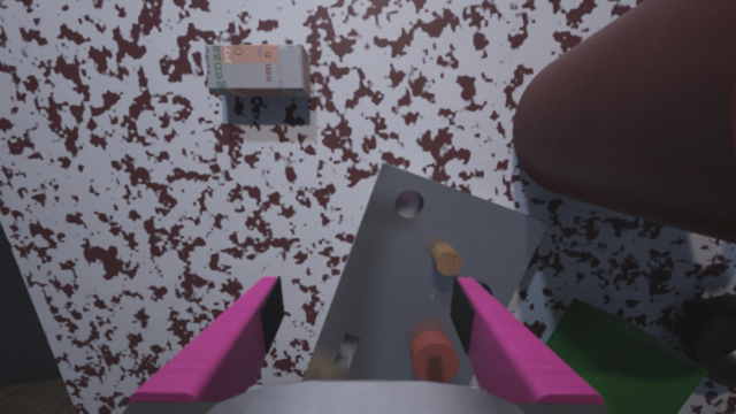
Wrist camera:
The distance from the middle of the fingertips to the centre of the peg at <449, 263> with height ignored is 46 mm.
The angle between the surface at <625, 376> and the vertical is 90°.
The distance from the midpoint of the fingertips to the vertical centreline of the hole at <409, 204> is 32 mm.
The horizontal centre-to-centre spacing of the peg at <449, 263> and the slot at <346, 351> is 91 mm.
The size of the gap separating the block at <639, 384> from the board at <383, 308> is 46 mm.
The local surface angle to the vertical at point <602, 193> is 3°.
